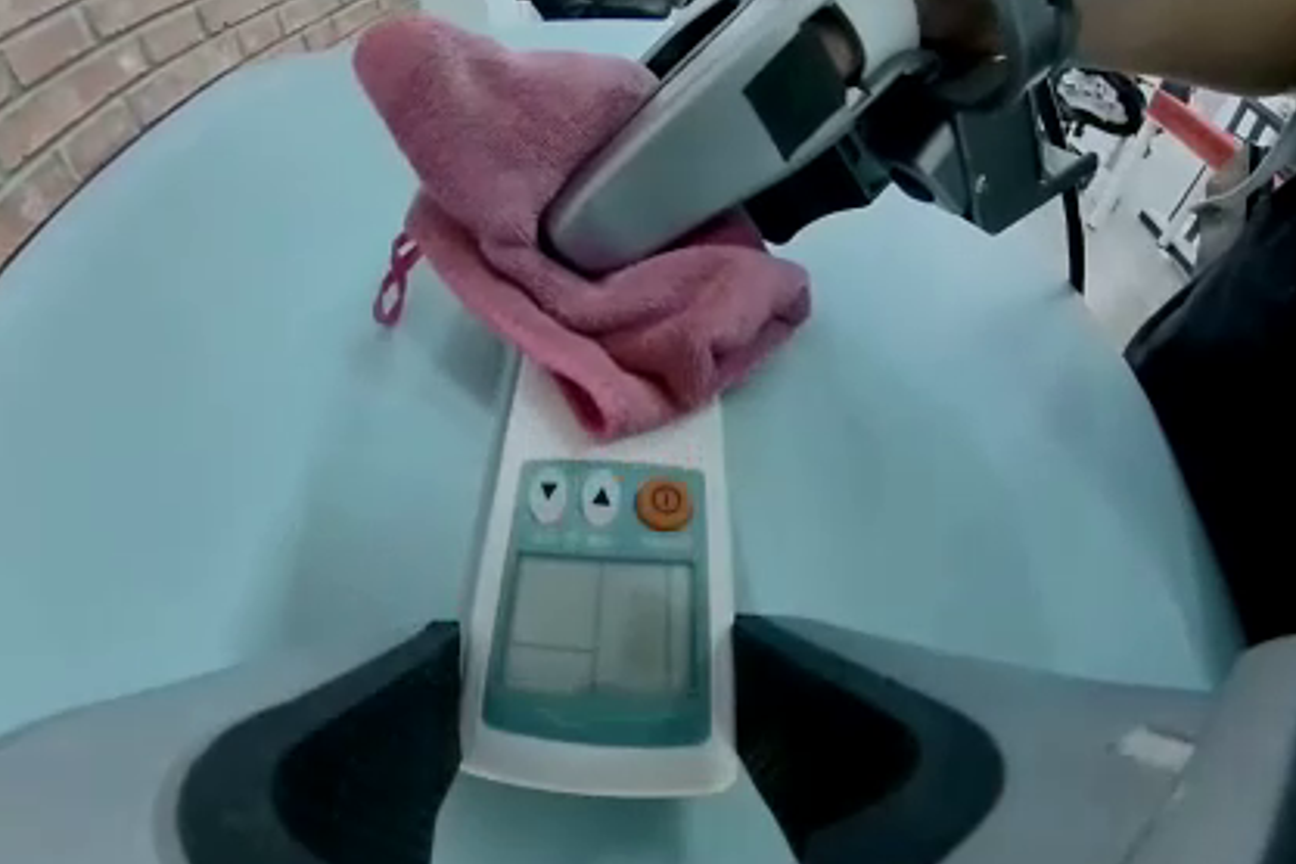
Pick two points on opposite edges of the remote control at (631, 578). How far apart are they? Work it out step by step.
Physical size ≈ 5.5 cm
Opposite edges: (473, 578), (731, 578)
Size in pixels = 731 − 473 = 258 px
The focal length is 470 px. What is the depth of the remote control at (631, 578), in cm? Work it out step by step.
Depth = focal length × physical size ÷ size in pixels = 470 × 5.5 ÷ 258 = 10.0 cm
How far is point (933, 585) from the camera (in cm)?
10.4
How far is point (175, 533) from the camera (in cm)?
11.4
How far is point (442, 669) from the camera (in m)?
0.07
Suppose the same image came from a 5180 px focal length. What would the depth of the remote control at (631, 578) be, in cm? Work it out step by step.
Depth = focal length × physical size ÷ size in pixels = 5180 × 5.5 ÷ 258 = 110.4 cm
